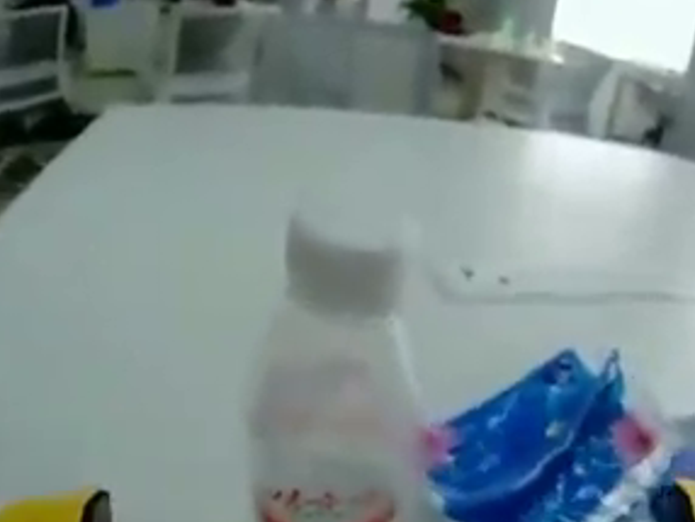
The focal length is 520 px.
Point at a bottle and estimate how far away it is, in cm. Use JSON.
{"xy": [334, 406], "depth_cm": 13.1}
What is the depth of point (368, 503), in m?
0.147
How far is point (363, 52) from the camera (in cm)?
119.6
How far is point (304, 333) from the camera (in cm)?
12.9
